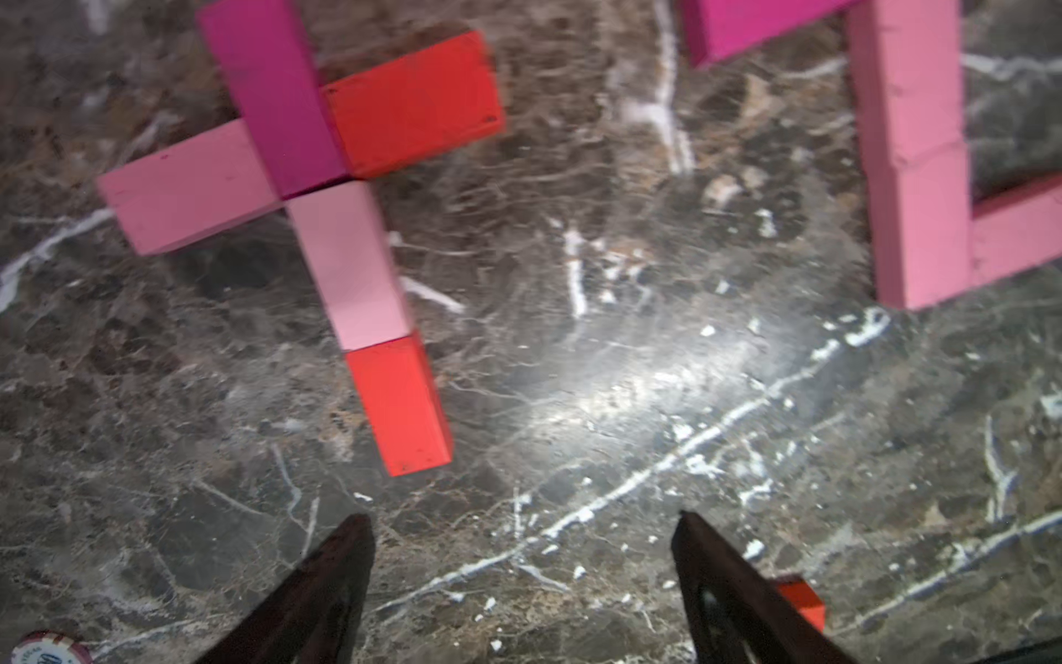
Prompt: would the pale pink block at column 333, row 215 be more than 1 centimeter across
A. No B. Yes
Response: B

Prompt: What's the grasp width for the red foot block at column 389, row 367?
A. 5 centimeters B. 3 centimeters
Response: B

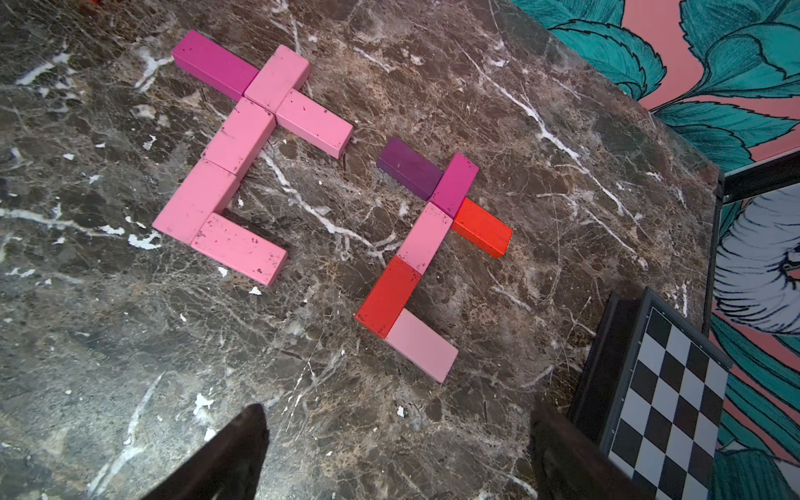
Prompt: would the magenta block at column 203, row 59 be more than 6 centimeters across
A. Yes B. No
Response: B

